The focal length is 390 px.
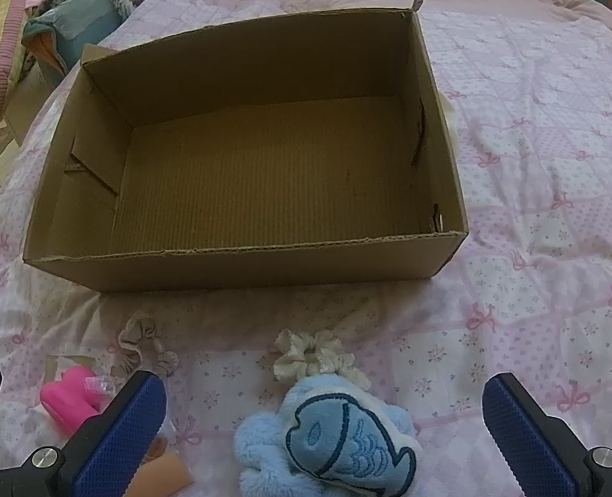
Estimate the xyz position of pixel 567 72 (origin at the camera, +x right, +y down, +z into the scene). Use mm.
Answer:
(455, -319, 513)

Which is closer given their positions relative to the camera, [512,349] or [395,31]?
[512,349]

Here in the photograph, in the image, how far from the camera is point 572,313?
227 mm

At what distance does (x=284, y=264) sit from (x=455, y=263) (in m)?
0.14

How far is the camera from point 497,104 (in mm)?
427

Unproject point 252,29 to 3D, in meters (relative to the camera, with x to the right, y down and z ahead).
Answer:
(-0.043, -0.170, 0.262)

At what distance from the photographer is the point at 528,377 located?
203 mm

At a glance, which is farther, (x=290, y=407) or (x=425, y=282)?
(x=425, y=282)

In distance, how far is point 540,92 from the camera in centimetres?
45.2

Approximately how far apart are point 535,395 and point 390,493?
0.406 feet

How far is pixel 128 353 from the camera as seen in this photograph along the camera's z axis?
238 mm

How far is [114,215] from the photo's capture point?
1.103 feet

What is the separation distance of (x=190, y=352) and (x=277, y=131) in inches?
8.09

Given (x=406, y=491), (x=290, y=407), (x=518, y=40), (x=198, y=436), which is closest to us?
(x=406, y=491)

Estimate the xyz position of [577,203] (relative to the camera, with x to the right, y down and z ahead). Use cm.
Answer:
(26.0, -4.7, 30.3)

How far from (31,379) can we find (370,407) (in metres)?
0.27

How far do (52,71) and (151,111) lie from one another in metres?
0.38

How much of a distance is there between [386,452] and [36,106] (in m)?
0.98

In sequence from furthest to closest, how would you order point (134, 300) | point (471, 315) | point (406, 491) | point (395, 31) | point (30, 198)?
point (30, 198) > point (134, 300) > point (395, 31) > point (471, 315) > point (406, 491)

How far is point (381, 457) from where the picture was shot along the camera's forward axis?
0.462ft

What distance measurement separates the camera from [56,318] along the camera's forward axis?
0.919 feet

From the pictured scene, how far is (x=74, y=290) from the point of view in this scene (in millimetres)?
301
